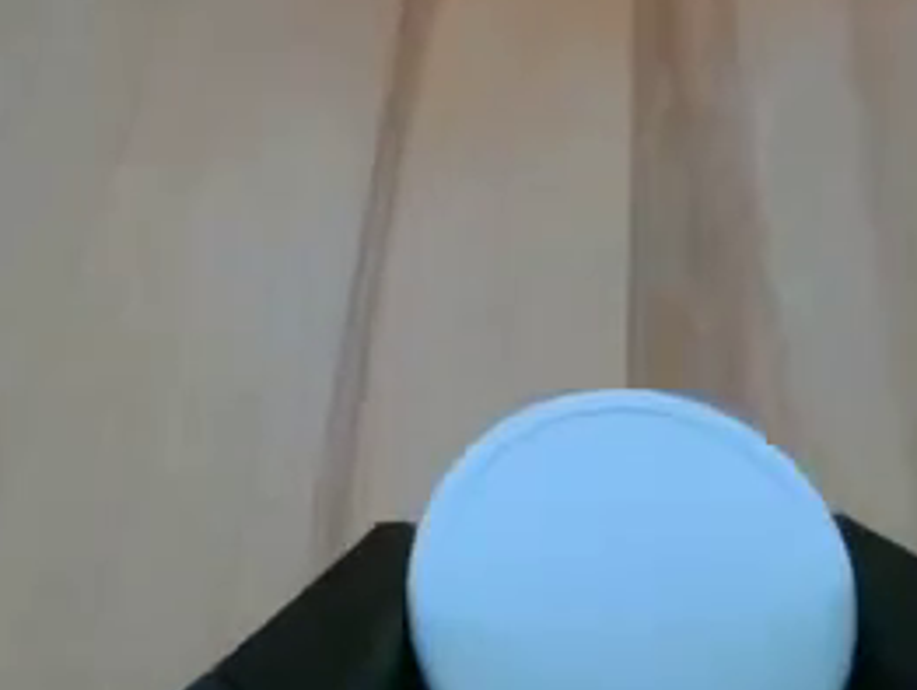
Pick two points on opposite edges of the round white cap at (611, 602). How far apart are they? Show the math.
True size ≈ 3.4 cm
Opposite edges: (411, 602), (852, 602)
Size in pixels = 852 - 411 = 441 px
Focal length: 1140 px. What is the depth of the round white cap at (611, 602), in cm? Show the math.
Depth = focal length × true size / size in pixels = 1140 × 3.4 / 441 = 8.8 cm
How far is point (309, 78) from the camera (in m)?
0.212
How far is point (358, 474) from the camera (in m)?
0.172
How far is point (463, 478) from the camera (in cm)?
9.4
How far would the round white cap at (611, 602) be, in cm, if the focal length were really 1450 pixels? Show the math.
Depth = focal length × true size / size in pixels = 1450 × 3.4 / 441 = 11.2 cm
